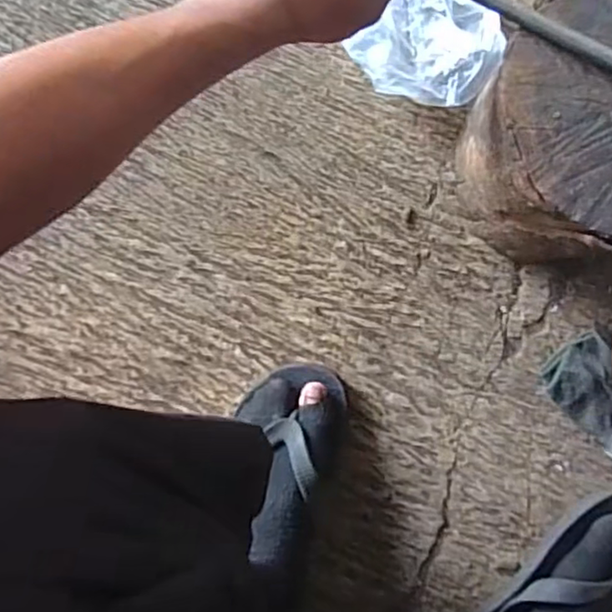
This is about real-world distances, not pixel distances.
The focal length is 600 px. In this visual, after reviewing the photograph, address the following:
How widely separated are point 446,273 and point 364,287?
0.271 feet

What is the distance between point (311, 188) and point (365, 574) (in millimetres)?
379

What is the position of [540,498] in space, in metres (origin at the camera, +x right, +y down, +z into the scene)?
(0.234, 0.189, 0.585)

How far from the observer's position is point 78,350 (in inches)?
25.41

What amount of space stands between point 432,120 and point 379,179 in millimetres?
80

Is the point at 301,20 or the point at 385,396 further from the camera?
the point at 385,396

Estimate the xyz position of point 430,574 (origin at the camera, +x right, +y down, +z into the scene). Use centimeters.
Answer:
(12.5, 25.8, 60.0)

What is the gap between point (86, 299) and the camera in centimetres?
64.1

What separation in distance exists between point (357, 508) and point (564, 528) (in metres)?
0.200

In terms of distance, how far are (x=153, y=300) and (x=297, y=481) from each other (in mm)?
227

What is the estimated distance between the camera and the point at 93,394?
2.124 feet

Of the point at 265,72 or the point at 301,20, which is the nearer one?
the point at 301,20

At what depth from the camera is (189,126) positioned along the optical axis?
0.619 meters

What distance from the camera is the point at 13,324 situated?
651 mm

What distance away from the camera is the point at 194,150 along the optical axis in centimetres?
61.8

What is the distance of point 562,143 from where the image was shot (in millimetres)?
371

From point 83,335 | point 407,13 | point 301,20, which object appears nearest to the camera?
point 301,20

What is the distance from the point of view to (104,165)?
319mm

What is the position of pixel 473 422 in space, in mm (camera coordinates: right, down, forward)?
(168, 114, 588)

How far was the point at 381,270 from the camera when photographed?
594 millimetres

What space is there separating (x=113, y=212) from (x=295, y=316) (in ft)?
0.681

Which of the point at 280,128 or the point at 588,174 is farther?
the point at 280,128

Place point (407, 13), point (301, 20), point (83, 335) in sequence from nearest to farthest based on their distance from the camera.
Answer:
point (301, 20)
point (407, 13)
point (83, 335)
